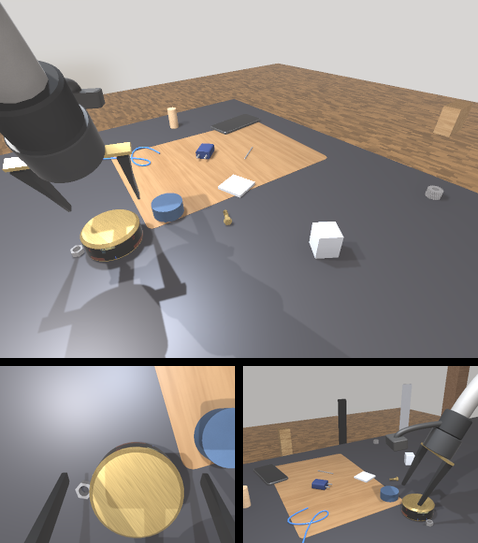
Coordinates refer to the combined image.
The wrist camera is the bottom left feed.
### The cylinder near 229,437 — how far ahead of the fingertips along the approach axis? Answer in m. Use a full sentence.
The along-axis distance from the fingertips to the cylinder near 229,437 works out to 0.044 meters.

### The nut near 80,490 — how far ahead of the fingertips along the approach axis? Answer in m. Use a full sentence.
The along-axis distance from the fingertips to the nut near 80,490 works out to 0.033 meters.

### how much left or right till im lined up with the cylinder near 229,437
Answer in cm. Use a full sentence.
Measured sideways from the fingers, the position of the cylinder near 229,437 is 8.5 centimeters to the right.

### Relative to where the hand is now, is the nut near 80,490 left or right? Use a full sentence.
The lateral correction needed for the nut near 80,490 is to the left.

